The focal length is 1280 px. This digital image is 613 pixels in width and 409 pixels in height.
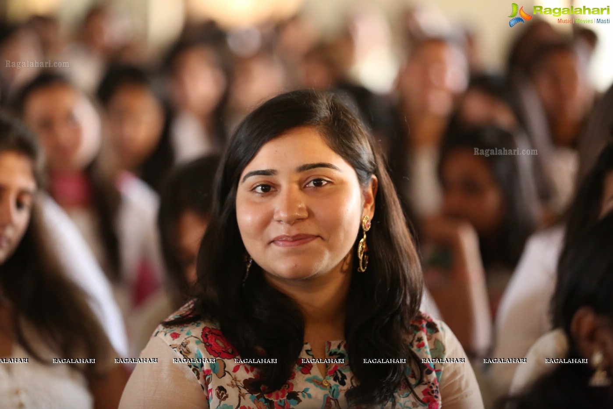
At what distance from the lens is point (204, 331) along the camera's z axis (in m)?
2.43

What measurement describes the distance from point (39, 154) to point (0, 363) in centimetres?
60

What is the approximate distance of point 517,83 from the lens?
6.21 m

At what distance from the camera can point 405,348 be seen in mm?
2545

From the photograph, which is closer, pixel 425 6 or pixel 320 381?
pixel 320 381

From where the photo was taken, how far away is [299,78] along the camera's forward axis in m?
9.73

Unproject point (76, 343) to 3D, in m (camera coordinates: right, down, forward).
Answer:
(-0.55, 0.33, 3.03)

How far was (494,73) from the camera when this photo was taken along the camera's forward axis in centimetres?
655

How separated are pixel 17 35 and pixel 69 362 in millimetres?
5469

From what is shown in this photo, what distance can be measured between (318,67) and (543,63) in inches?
103

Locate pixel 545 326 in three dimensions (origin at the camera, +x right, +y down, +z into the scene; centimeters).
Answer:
(63, 32, 338)

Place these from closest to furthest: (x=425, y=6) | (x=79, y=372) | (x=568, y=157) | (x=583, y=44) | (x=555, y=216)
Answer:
(x=79, y=372)
(x=555, y=216)
(x=568, y=157)
(x=583, y=44)
(x=425, y=6)

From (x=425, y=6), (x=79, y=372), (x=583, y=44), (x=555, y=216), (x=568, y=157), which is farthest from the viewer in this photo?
(x=425, y=6)

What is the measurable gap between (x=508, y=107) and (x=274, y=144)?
3.79m

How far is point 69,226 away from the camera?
12.6 feet

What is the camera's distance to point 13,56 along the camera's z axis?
25.2ft

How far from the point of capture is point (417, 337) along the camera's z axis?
2.61 m

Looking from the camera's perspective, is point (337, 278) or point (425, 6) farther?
point (425, 6)

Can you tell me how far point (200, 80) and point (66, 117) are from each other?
263 cm

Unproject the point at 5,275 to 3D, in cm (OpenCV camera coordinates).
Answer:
(-70, 17, 298)

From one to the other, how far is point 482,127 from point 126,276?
1.48 metres

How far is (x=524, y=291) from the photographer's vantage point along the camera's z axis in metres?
3.58

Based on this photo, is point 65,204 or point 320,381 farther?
point 65,204
